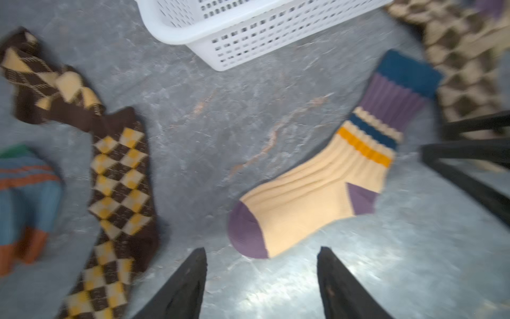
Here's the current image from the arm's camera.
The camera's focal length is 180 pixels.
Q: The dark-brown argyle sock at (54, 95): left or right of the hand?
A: Left, as far as I can tell.
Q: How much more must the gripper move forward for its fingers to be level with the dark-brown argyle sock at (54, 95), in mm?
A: 206 millimeters along the approach axis.
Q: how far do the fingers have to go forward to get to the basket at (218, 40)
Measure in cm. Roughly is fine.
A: That'd be 16 centimeters.
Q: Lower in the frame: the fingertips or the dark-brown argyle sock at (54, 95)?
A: In the frame, the fingertips appear lower than the dark-brown argyle sock at (54, 95).
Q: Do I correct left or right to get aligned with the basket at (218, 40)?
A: Left, I think.
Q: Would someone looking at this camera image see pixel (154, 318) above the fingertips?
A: No.
